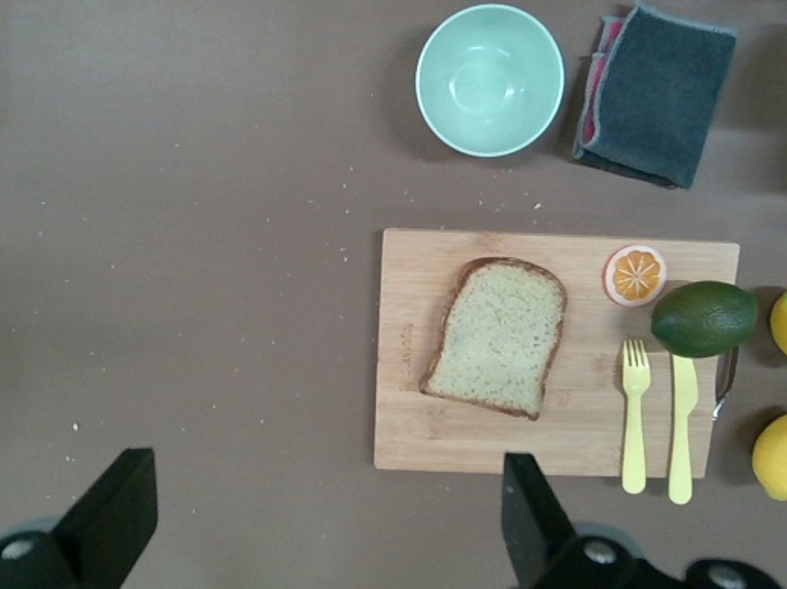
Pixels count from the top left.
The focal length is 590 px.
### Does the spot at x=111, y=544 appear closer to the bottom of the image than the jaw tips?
yes

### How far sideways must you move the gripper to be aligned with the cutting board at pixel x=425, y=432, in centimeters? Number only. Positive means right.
+6.5

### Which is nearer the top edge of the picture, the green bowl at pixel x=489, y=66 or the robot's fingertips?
the green bowl at pixel x=489, y=66

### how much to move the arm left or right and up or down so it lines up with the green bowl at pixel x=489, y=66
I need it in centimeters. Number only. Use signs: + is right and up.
+11.4, +17.9

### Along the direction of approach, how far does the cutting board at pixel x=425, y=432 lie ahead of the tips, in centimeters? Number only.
39.2

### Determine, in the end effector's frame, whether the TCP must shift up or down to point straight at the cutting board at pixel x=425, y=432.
down

